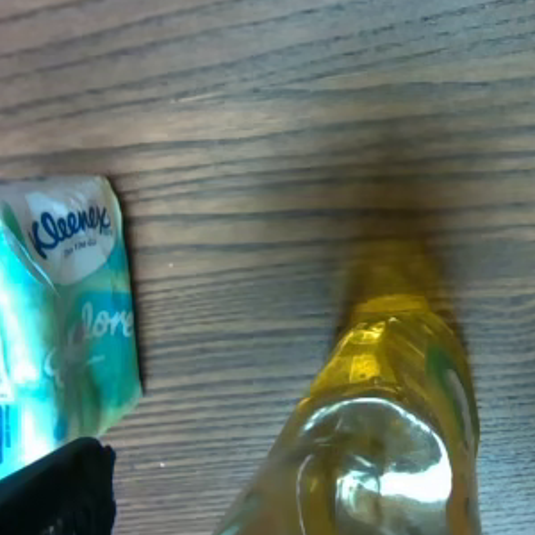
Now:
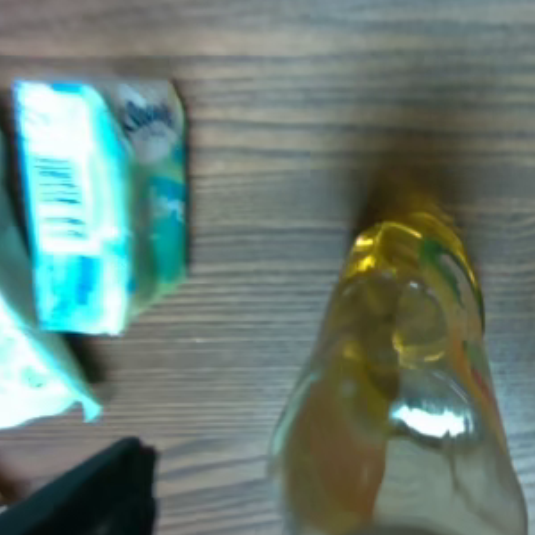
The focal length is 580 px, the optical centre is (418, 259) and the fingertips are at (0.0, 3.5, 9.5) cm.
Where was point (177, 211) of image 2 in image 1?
[122, 324]
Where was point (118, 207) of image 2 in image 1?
[33, 343]
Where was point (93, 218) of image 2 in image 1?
[3, 359]
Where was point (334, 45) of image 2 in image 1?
[292, 120]
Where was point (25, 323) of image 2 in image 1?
out of view
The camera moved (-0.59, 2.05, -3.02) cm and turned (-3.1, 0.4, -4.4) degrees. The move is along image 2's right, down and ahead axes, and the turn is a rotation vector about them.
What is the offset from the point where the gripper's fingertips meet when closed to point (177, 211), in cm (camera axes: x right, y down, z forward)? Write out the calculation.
Match in image 1: (122, 324)
Lens distortion: small
Corrected for the turn = (122, 324) rotated by (3.1, -0.4, 4.4) degrees = (115, 270)
Shift in x = 115 - 177 = -62 px
Pixels from centre = 115 - 418 = -303 px
Depth = (focal length * move right - pixels from centre * move ahead) / shift = (580 * (-0.59) - (-303) * (-3.02)) / (-62) = (-342.2 - 915.06) / (-62) = -1257.26 / (-62) = 20.3 cm
Right of the camera = (x - centre x) * depth / focal length = (177 - 418) * 20.3 / 580 = -8.4 cm
Down from the camera = (y - centre y) * depth / focal length = (211 - 259) * 20.3 / 580 = -1.7 cm
From the fingertips = (right, down, depth) - fingertips = (-8.4, -1.7, 20.3) - (0.0, 3.5, 9.5) = (-8.4, -5.2, 10.8) cm
Between the fingers? no
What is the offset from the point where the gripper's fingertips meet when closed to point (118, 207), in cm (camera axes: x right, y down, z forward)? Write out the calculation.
Match in image 1: (33, 343)
Lens distortion: small
Corrected for the turn = (33, 343) rotated by (3.1, -0.4, 4.4) degrees = (25, 282)
Shift in x = 25 - 118 = -93 px
Pixels from centre = 25 - 418 = -393 px
Depth = (focal length * move right - pixels from centre * move ahead) / shift = (580 * (-0.59) - (-393) * (-3.02)) / (-93) = (-342.2 - 1186.86) / (-93) = -1529.06 / (-93) = 16.4 cm
Right of the camera = (x - centre x) * depth / focal length = (118 - 418) * 16.4 / 580 = -8.5 cm
Down from the camera = (y - centre y) * depth / focal length = (207 - 259) * 16.4 / 580 = -1.5 cm
From the fingertips = (right, down, depth) - fingertips = (-8.5, -1.5, 16.4) - (0.0, 3.5, 9.5) = (-8.5, -5.0, 6.9) cm
Between the fingers? no
